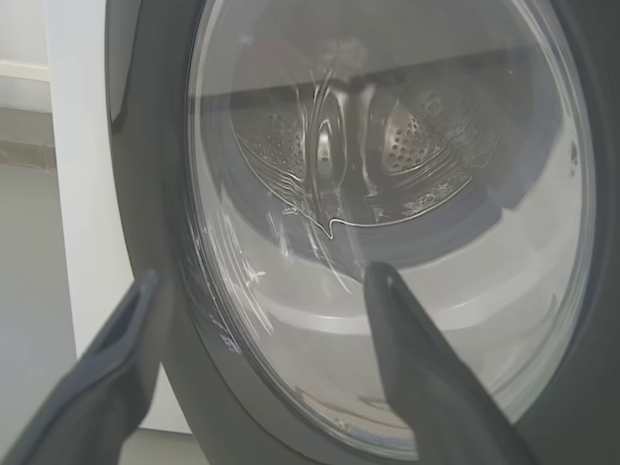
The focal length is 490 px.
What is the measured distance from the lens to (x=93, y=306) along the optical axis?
522 mm

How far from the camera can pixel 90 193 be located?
448 mm

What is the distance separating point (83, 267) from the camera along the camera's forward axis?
0.494m

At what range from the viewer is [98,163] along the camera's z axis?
43.1cm

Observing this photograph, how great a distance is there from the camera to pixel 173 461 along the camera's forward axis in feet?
2.043

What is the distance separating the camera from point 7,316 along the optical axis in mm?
782

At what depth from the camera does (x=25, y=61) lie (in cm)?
118.0

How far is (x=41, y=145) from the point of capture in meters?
1.209
